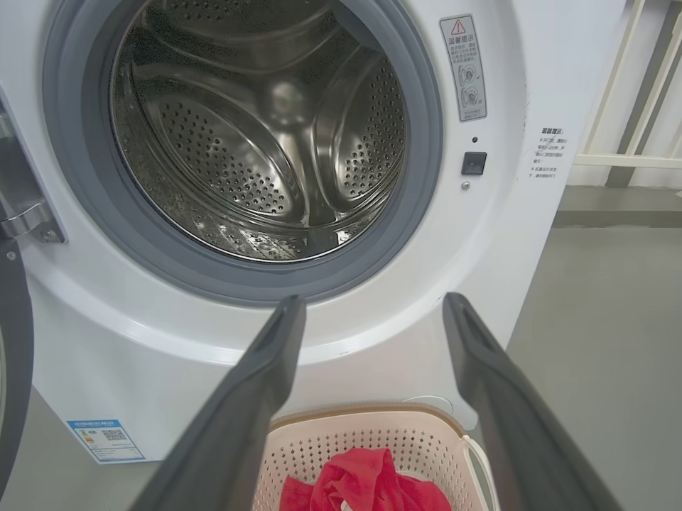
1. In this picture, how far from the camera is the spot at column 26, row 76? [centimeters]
28.6 cm
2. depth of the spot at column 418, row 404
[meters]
0.473 m
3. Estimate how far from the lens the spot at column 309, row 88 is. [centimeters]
62.7 cm
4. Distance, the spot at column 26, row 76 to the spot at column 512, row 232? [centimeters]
45.1 cm
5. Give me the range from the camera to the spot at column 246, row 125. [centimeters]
66.4 cm
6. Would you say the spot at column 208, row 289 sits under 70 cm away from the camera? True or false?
true
